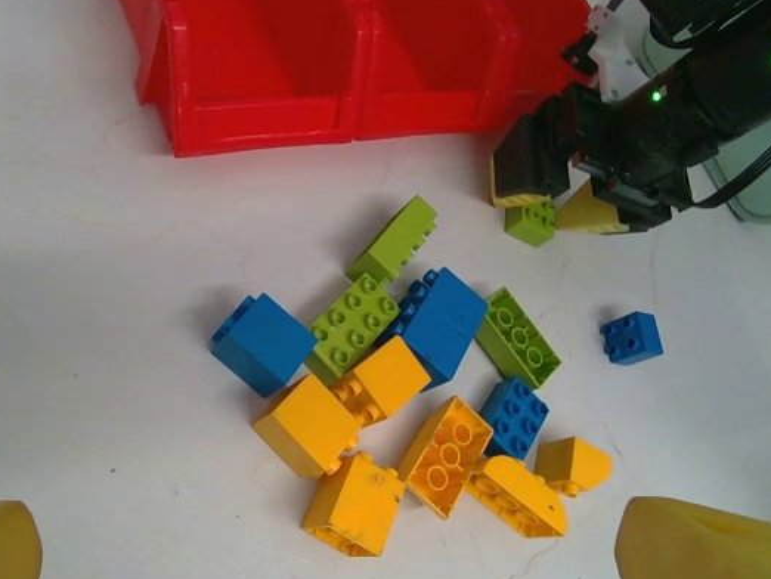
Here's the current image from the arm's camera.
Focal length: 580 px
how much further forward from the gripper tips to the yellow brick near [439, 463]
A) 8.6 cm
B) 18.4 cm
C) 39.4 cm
B
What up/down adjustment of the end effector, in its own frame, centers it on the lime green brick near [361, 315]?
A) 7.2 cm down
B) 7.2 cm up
A
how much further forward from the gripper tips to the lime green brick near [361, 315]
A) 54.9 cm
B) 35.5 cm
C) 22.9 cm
C
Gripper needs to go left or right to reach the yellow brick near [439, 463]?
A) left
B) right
B
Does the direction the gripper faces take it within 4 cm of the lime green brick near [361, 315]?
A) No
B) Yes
A
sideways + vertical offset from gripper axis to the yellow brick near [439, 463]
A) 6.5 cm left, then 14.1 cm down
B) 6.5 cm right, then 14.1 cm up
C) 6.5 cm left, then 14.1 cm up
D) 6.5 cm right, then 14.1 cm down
D
